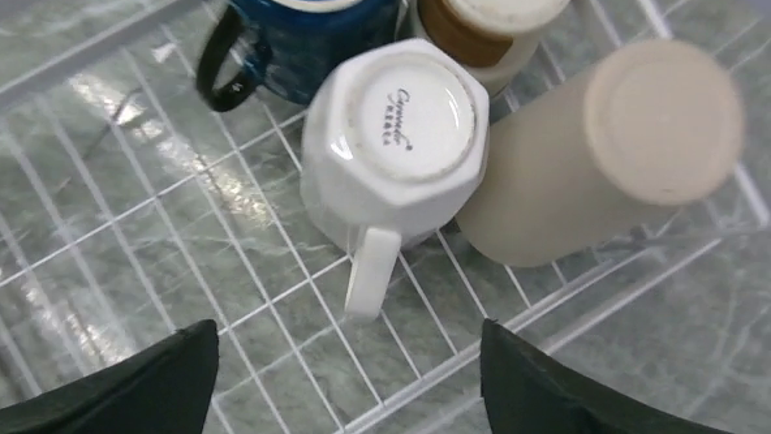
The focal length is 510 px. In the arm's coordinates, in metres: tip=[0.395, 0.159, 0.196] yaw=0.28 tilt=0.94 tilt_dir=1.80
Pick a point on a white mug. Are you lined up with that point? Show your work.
White mug: pixel (396, 121)
Going straight down, the gripper lands at: (336, 316)
Offset right in the image ≈ 0.018 m
Offset up in the image ≈ 0.073 m
Image right, in the arm's axes = (cos(yaw), sin(yaw)) = (cos(0.28), sin(0.28)) = (0.961, 0.276)
Image up, in the arm's axes = (-sin(yaw), cos(yaw)) = (-0.276, 0.961)
Move = offset right · image right + offset up · image up = 0.018 · (0.961, 0.276) + 0.073 · (-0.276, 0.961) = (-0.003, 0.075) m
Target = tip + move = (0.395, 0.159) + (-0.003, 0.075) = (0.392, 0.234) m
Length of the move = √((-0.003)² + 0.075²) = 0.075 m
Lined up (within 0.02 m)? 0.075 ≥ 0.02, so no
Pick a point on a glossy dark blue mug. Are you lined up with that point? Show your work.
Glossy dark blue mug: pixel (309, 14)
Going straight down, the gripper lands at: (336, 316)
Offset right in the image ≈ -0.015 m
Offset up in the image ≈ 0.127 m
Image right, in the arm's axes = (cos(yaw), sin(yaw)) = (cos(0.28), sin(0.28)) = (0.961, 0.276)
Image up, in the arm's axes = (-sin(yaw), cos(yaw)) = (-0.276, 0.961)
Move = offset right · image right + offset up · image up = -0.015 · (0.961, 0.276) + 0.127 · (-0.276, 0.961) = (-0.049, 0.118) m
Target = tip + move = (0.395, 0.159) + (-0.049, 0.118) = (0.346, 0.277) m
Length of the move = √((-0.049)² + 0.118²) = 0.128 m
Lined up (within 0.02 m)? 0.128 ≥ 0.02, so no
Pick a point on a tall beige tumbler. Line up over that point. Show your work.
Tall beige tumbler: pixel (636, 138)
Going straight down, the gripper lands at: (336, 316)
Offset right in the image ≈ 0.098 m
Offset up in the image ≈ 0.065 m
Image right, in the arm's axes = (cos(yaw), sin(yaw)) = (cos(0.28), sin(0.28)) = (0.961, 0.276)
Image up, in the arm's axes = (-sin(yaw), cos(yaw)) = (-0.276, 0.961)
Move = offset right · image right + offset up · image up = 0.098 · (0.961, 0.276) + 0.065 · (-0.276, 0.961) = (0.076, 0.090) m
Target = tip + move = (0.395, 0.159) + (0.076, 0.090) = (0.471, 0.249) m
Length of the move = √(0.076² + 0.090²) = 0.118 m
Lined up to begin with (within 0.02 m)? 0.118 ≥ 0.02, so no
